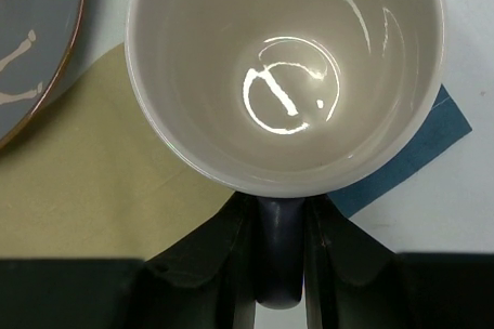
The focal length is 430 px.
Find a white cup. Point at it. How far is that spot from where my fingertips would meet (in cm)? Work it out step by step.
Where the fingertips would meet: pixel (280, 189), depth ≈ 14.9 cm
White cup: pixel (285, 39), depth ≈ 15.3 cm
Forward = object depth - fingertip depth = 15.3 - 14.9 = 0.4 cm
Right of the fingertips ≈ 0.2 cm
Down from the fingertips ≈ -5.3 cm
Straight-line distance = sqrt(forward^2 + right^2 + down^2) = sqrt(0.4^2 + 0.2^2 + (-5.3)^2) = 5.3 cm
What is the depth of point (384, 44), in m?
0.130
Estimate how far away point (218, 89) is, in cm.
14.4
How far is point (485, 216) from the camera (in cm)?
23.6
